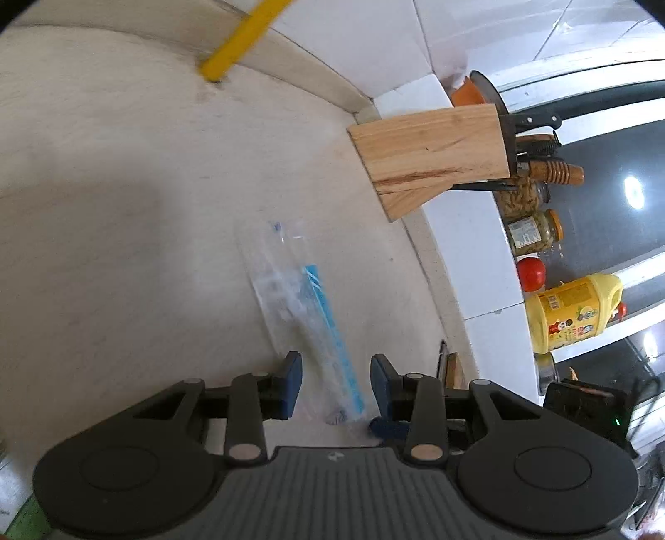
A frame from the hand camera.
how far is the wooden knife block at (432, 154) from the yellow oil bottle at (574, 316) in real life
0.404 m.
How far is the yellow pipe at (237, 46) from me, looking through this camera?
0.141 m.
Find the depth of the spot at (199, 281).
0.119 m.
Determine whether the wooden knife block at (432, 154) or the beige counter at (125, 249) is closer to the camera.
The beige counter.
